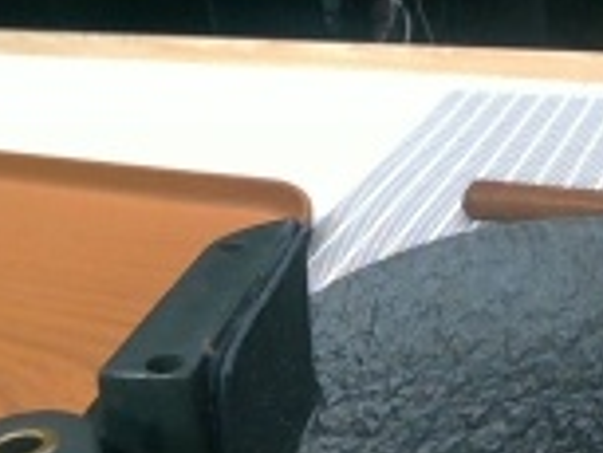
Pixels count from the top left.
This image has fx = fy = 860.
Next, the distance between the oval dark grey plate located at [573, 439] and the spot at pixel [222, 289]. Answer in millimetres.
146
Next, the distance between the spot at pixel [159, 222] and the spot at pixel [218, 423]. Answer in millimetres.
296
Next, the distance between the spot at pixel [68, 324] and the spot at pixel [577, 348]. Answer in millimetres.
177
